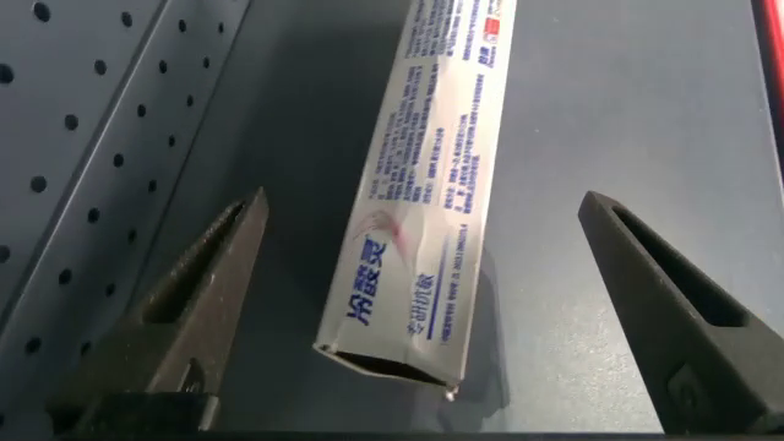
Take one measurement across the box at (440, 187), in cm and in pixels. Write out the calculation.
True span ~ 4.1 cm
Opposite edges: (364, 166), (489, 201)
Span in the image = sqrt((489 - 364)**2 + (201 - 166)**2) = 130 px
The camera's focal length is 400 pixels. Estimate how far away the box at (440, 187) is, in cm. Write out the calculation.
Distance from the camera = focal length * true span / span in the image = 400 * 4.1 / 130 = 12.6 cm
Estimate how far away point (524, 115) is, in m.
0.200
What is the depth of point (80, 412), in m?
0.061
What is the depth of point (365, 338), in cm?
11.0
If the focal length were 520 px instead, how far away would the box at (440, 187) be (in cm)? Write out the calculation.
Distance from the camera = focal length * true span / span in the image = 520 * 4.1 / 130 = 16.4 cm
